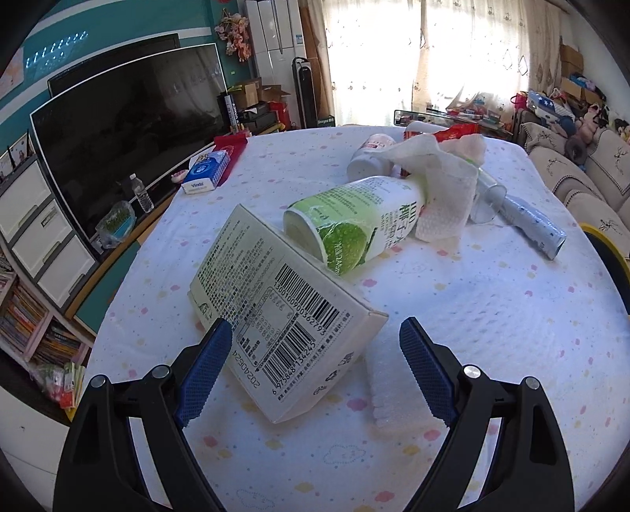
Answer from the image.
In this image, the depth of the red wrapper located at (456, 131) is roughly 8 inches.
Measured in 3D, the distance from the point at (504, 248) to the cream carton box located at (284, 315) is 8 inches.
The green-labelled bottle located at (354, 224) and the red wrapper located at (456, 131) sit about 8 inches from each other.
The cream carton box located at (284, 315) is at a depth of 4 inches.
As far as I can tell, the white bottle located at (370, 157) is 9 inches from the camera.
The point at (411, 377) has a depth from the camera of 5 inches.
